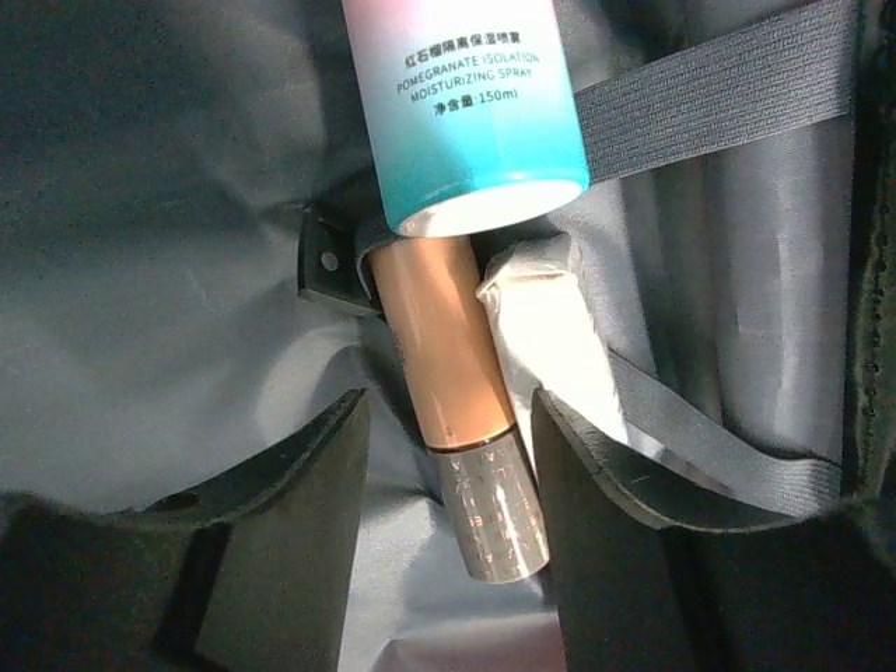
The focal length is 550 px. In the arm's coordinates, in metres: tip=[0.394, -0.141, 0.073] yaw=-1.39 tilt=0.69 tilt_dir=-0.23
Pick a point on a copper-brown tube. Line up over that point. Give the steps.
Copper-brown tube: pixel (448, 366)
Spot straight below the gripper: (438, 387)
Offset right in the picture ≈ 0.003 m
Offset up in the picture ≈ 0.007 m
Picture right, in the arm's axes = (cos(yaw), sin(yaw)) = (cos(-1.39), sin(-1.39)) = (0.180, -0.984)
Picture up, in the arm's axes = (-sin(yaw), cos(yaw)) = (0.984, 0.180)
Move = offset right × picture right + offset up × picture up = 0.003 × (0.180, -0.984) + 0.007 × (0.984, 0.180) = (0.007, -0.002) m
Target = tip + move = (0.394, -0.141) + (0.007, -0.002) = (0.401, -0.143) m
Length of the move = √(0.007² + (-0.002)²) = 0.007 m
Already lined up (within 0.02 m)? 0.007 < 0.02, so yes
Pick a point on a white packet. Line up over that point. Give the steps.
White packet: pixel (555, 331)
Spot straight below the gripper: (438, 387)
Offset right in the picture ≈ 0.029 m
Offset up in the picture ≈ 0.019 m
Picture right, in the arm's axes = (cos(yaw), sin(yaw)) = (cos(-1.39), sin(-1.39)) = (0.180, -0.984)
Picture up, in the arm's axes = (-sin(yaw), cos(yaw)) = (0.984, 0.180)
Move = offset right × picture right + offset up × picture up = 0.029 × (0.180, -0.984) + 0.019 × (0.984, 0.180) = (0.024, -0.025) m
Target = tip + move = (0.394, -0.141) + (0.024, -0.025) = (0.418, -0.166) m
Length of the move = √(0.024² + (-0.025)²) = 0.035 m
Already lined up (within 0.02 m)? 0.035 ≥ 0.02, so no
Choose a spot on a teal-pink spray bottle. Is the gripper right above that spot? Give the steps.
Teal-pink spray bottle: pixel (471, 107)
Spot straight below the gripper: (438, 387)
Offset right in the picture ≈ -0.005 m, ignoring height (the point only appears right of the landing spot because of the viewpoint)
Offset up in the picture ≈ 0.070 m
Picture right, in the arm's axes = (cos(yaw), sin(yaw)) = (cos(-1.39), sin(-1.39)) = (0.180, -0.984)
Picture up, in the arm's axes = (-sin(yaw), cos(yaw)) = (0.984, 0.180)
Move = offset right × picture right + offset up × picture up = -0.005 × (0.180, -0.984) + 0.070 × (0.984, 0.180) = (0.068, 0.018) m
Target = tip + move = (0.394, -0.141) + (0.068, 0.018) = (0.462, -0.123) m
Length of the move = √(0.068² + 0.018²) = 0.070 m
Lined up (within 0.02 m)? 0.070 ≥ 0.02, so no
